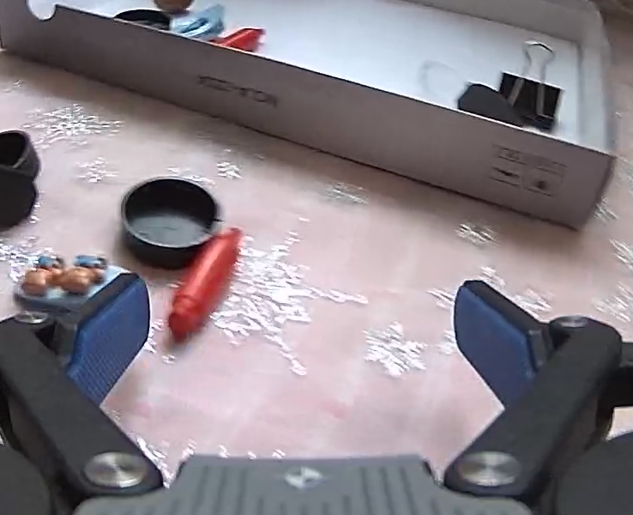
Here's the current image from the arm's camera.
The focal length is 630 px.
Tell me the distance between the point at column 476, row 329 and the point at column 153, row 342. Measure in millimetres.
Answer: 93 millimetres.
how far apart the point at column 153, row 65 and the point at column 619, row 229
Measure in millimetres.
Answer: 210 millimetres.
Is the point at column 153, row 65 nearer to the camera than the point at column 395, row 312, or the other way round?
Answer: The point at column 395, row 312.
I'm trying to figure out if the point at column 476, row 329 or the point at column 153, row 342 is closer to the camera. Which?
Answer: The point at column 476, row 329.
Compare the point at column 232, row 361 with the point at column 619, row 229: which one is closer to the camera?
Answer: The point at column 232, row 361.
